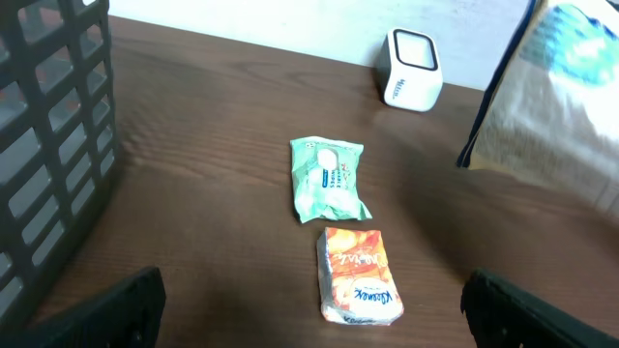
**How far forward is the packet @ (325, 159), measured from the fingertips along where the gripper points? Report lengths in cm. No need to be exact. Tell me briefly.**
Around 22 cm forward.

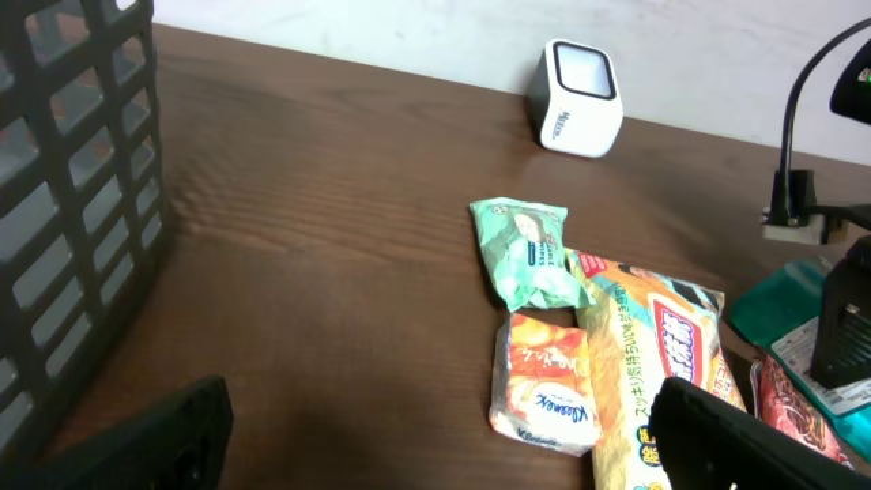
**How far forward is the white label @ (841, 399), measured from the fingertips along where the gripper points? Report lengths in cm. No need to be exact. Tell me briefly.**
Around 14 cm forward.

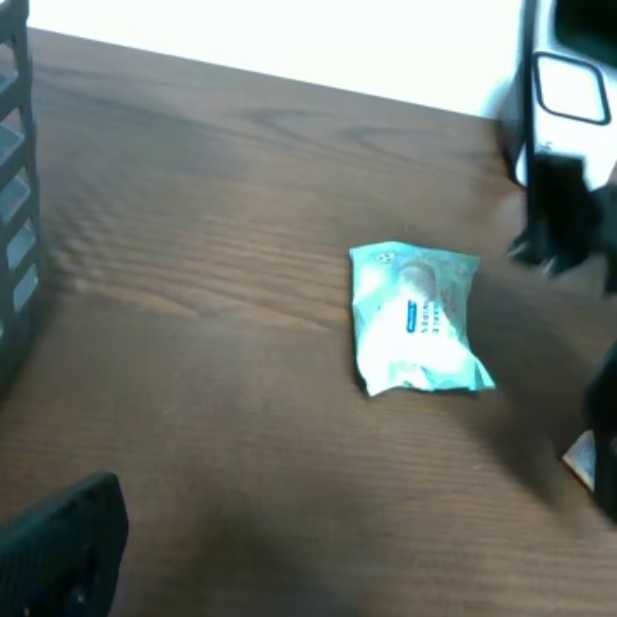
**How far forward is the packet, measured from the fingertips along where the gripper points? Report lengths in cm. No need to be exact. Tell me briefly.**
Around 22 cm forward.

